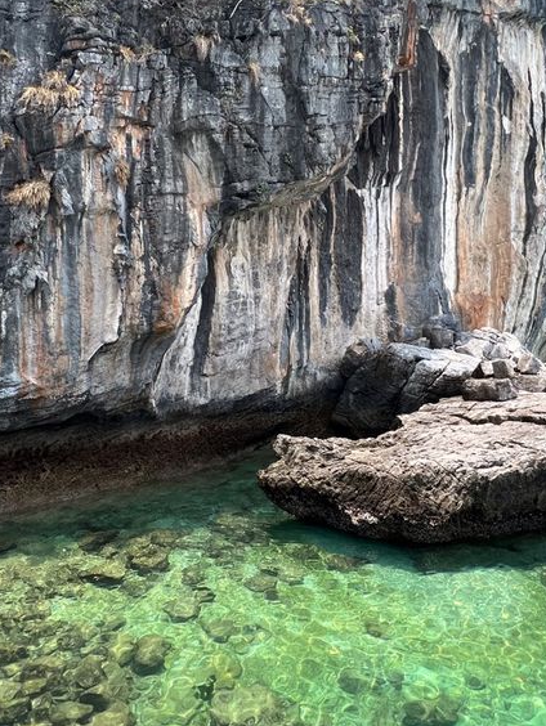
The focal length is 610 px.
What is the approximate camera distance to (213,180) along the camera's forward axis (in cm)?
950

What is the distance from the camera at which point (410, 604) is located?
267 inches

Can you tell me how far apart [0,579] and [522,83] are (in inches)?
568

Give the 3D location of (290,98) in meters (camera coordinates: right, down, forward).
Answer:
(0.29, -4.37, 9.89)

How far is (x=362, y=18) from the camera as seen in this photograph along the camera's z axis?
10.5 meters

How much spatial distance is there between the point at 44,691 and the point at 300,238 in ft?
27.4

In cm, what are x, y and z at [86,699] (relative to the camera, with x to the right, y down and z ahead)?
(-158, 285, 536)

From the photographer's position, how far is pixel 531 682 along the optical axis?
18.3 feet

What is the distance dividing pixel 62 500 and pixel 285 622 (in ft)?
15.1

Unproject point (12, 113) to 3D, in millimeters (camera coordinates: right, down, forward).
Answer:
(-3621, -3465, 8274)

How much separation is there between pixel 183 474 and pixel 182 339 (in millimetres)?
2401

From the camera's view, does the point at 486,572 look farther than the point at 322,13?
No

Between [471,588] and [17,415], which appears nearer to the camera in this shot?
[471,588]

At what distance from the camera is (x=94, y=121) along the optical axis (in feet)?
27.6

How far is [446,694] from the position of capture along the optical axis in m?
5.46

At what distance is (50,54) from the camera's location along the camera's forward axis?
8.59 m

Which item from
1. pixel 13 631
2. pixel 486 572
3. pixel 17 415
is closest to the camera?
pixel 13 631

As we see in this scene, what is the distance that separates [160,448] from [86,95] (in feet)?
18.9

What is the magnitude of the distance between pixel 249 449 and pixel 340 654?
611 cm

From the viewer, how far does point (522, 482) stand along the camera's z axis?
8.33 meters

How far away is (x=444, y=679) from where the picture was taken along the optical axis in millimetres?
5638

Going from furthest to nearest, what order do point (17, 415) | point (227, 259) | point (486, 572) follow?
point (227, 259)
point (17, 415)
point (486, 572)
